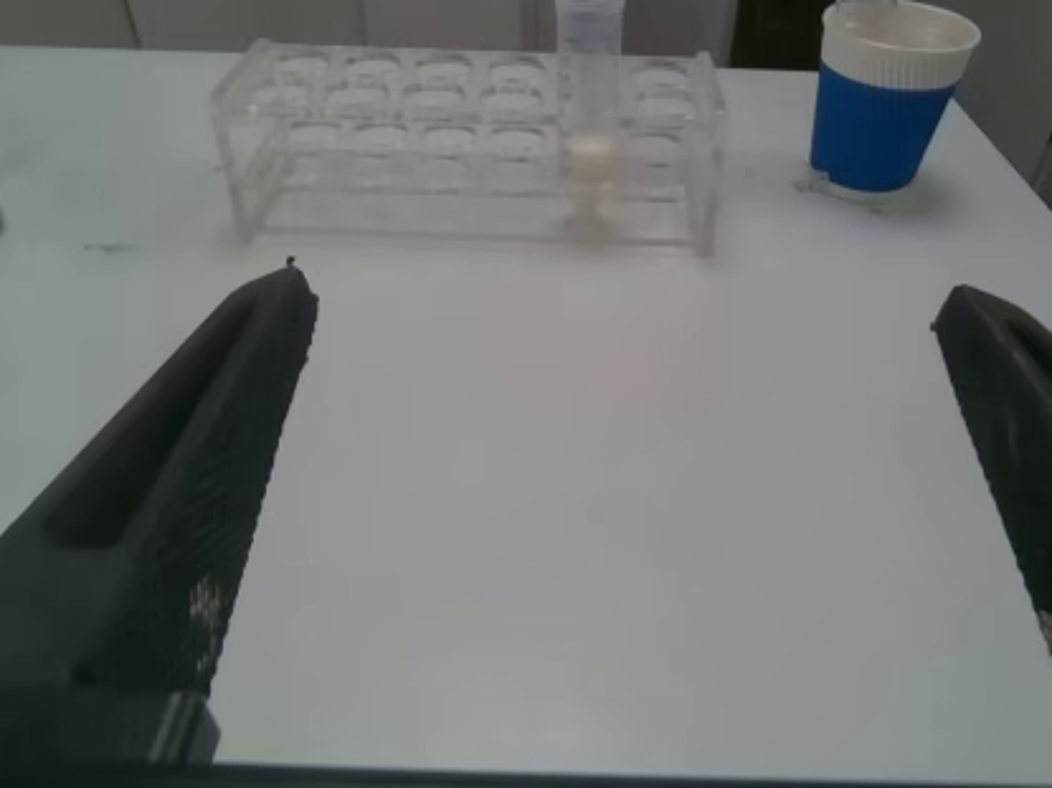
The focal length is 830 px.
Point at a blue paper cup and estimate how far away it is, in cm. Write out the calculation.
Pixel: (885, 87)
Edge pixels: (885, 194), (905, 0)
Size in pixels = sqrt((905 - 885)**2 + (194 - 0)**2) = 195 px
Actual size ~ 10.1 cm
Distance = focal length * actual size / size in pixels = 830 * 10.1 / 195 = 43.0 cm
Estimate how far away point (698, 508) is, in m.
0.291
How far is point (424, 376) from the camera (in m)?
0.340
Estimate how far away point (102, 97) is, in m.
0.533
